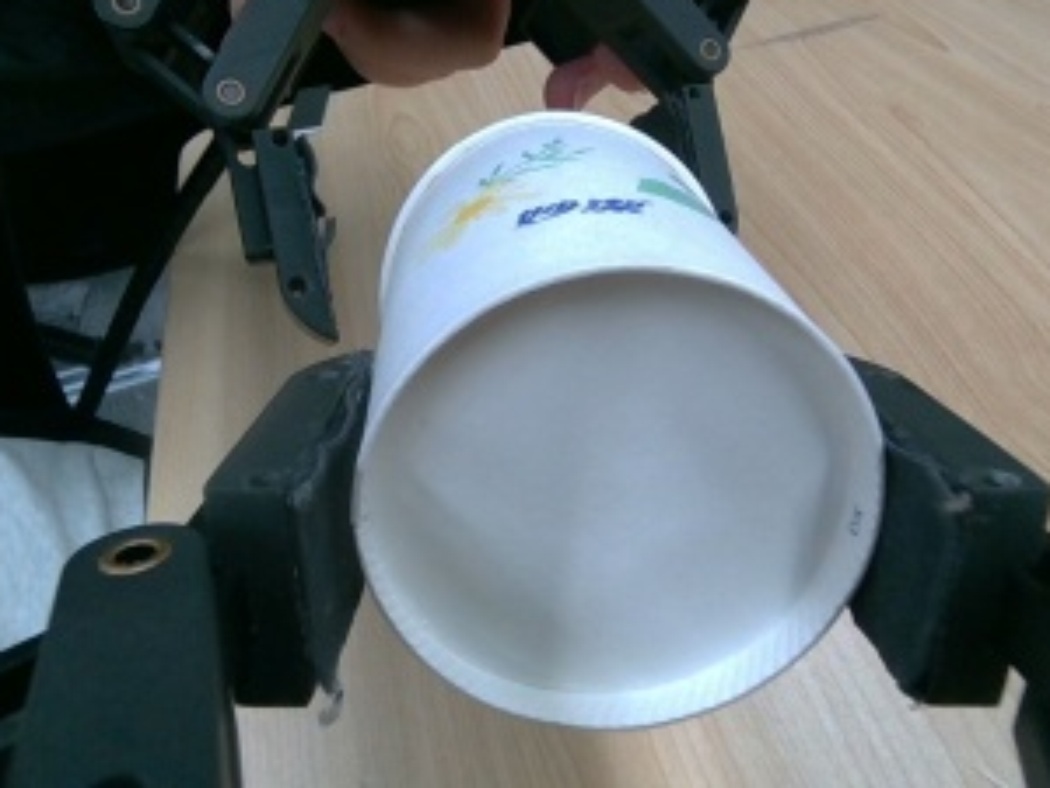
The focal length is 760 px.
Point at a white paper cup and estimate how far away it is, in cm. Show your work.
Pixel: (617, 499)
Edges: (382, 607), (770, 280)
Span in the image = sqrt((770 - 382)^2 + (607 - 280)^2) = 507 px
Real span ≈ 5.0 cm
Distance from the camera = focal length * real span / span in the image = 760 * 5.0 / 507 = 7.5 cm
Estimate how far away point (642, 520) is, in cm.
7.8
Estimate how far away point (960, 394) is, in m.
0.245
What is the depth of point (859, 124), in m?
0.353
